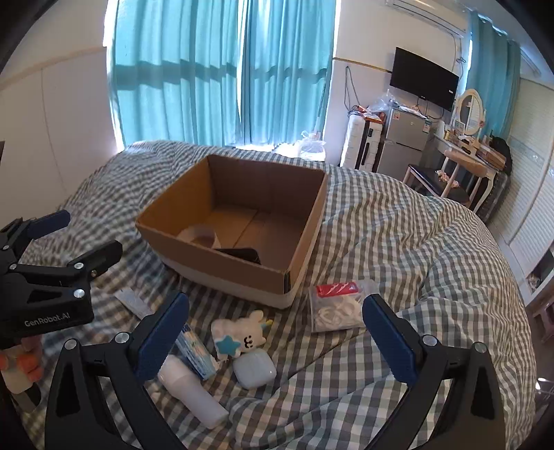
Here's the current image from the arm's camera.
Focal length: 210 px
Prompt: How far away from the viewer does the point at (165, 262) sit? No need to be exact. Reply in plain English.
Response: Somewhere near 283 mm.

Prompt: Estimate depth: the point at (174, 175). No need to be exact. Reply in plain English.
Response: I'd say 513 mm.

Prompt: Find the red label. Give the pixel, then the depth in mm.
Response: (337, 289), 244 mm

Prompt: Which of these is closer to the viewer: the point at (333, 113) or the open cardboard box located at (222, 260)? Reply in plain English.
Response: Looks like the open cardboard box located at (222, 260).

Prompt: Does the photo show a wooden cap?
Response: no

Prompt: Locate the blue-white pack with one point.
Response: (196, 351)

